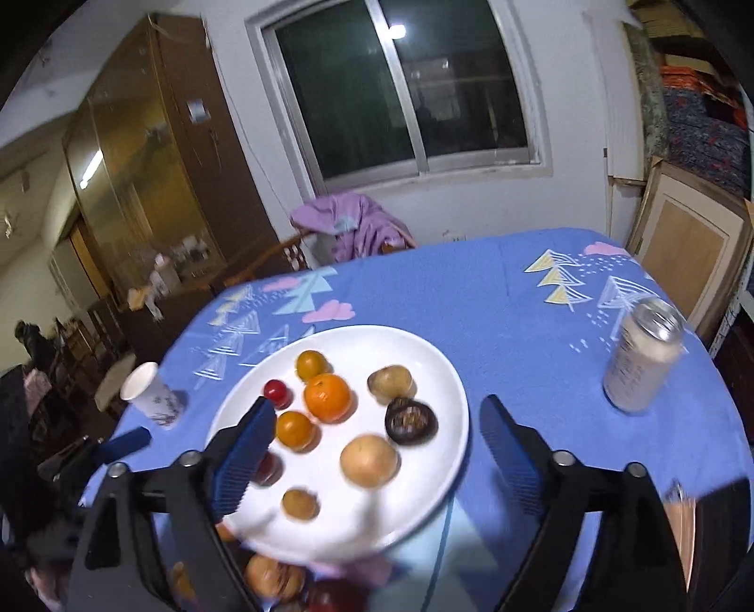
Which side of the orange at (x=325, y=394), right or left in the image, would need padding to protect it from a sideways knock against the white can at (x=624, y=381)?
right
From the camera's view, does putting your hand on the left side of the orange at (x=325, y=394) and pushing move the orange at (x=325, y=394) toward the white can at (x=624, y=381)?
yes
